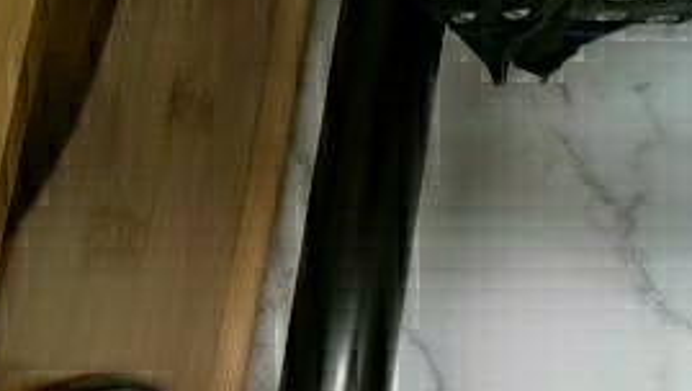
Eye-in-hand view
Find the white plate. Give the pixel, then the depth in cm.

white plate not visible

In this image, is the marble counter near [677, 330] over 40 centimeters away from the camera?

no

